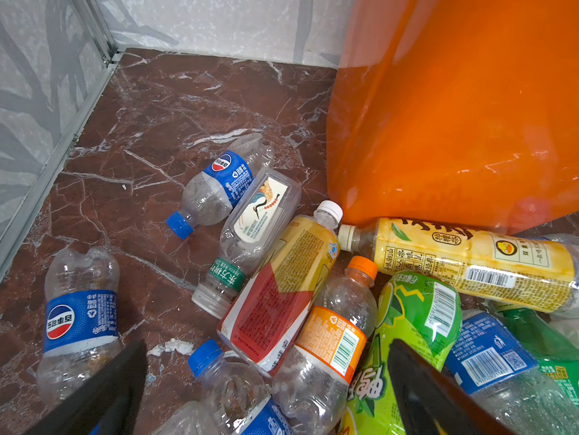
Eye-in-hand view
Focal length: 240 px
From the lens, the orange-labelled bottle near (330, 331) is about 8.9in away.
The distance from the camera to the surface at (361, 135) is 9.3in.
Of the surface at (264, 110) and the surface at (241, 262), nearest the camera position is the surface at (241, 262).
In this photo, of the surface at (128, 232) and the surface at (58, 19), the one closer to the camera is the surface at (128, 232).
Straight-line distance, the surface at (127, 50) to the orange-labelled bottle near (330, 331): 22.4in.
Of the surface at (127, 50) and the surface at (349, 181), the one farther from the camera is the surface at (127, 50).
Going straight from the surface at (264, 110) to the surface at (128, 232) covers 10.9in.
